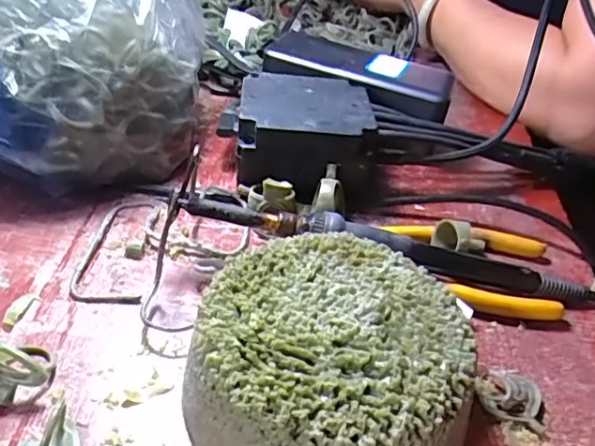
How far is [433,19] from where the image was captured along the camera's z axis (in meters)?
0.506

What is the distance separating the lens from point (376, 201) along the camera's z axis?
1.099 ft

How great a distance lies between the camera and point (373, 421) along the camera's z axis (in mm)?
173

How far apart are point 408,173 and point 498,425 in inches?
7.34

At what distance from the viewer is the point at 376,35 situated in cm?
52.7

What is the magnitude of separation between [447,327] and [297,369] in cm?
6.0

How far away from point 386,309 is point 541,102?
288mm

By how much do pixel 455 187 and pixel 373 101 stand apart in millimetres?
78

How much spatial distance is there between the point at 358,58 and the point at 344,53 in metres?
0.013

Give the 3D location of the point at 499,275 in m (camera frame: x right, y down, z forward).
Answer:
(0.101, 0.027, 0.280)

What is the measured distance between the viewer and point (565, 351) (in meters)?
0.260

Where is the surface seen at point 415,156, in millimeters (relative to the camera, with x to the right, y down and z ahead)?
(72, -41, 340)

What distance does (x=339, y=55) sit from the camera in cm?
38.9

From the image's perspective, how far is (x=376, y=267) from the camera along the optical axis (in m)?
0.229

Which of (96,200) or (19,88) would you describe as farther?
(96,200)

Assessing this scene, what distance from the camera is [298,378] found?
0.592 feet

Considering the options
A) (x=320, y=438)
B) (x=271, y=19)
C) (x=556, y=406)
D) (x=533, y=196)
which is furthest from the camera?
(x=271, y=19)

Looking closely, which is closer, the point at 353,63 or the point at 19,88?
the point at 19,88

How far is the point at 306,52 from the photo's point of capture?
0.386 metres

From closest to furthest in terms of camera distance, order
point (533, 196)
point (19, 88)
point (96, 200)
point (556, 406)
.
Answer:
point (556, 406)
point (19, 88)
point (96, 200)
point (533, 196)

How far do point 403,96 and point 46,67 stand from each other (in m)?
0.210

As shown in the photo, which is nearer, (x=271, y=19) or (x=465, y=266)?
(x=465, y=266)

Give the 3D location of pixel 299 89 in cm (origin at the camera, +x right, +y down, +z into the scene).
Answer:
(0.1, -8.4, 34.9)
